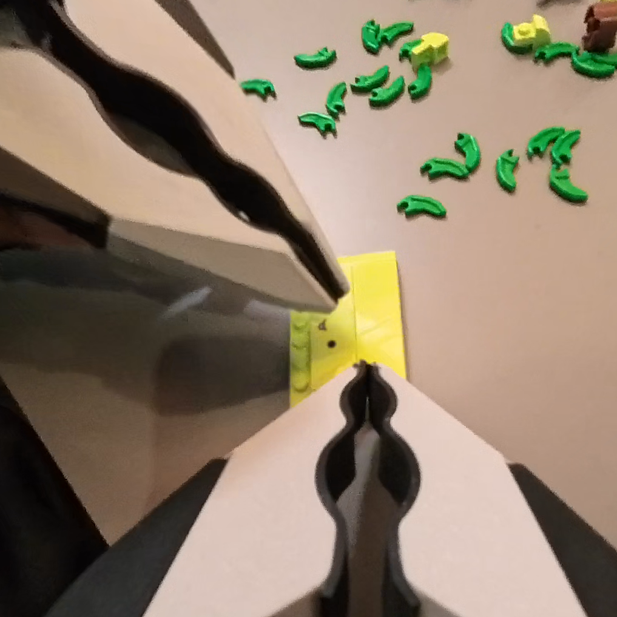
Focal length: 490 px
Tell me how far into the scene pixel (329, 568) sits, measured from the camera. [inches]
About 2.6 inches from the camera.
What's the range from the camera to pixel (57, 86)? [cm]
Approximately 13.1 centimetres.
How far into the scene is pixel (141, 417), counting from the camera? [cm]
18.2 centimetres from the camera.
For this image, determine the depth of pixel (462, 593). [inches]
It's 2.4 inches away.
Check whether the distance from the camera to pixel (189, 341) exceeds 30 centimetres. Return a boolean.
False
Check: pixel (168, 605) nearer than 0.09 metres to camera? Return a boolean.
True
